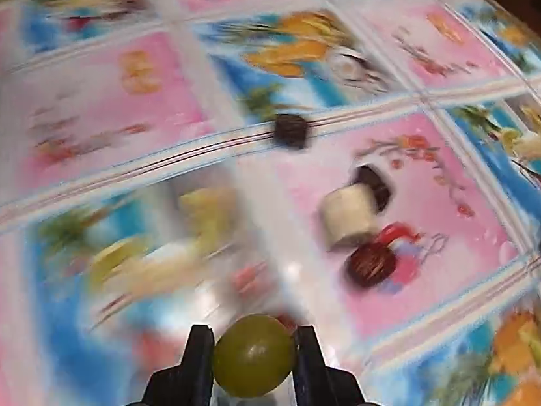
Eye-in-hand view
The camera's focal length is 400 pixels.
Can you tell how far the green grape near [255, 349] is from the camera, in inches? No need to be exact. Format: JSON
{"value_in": 4}
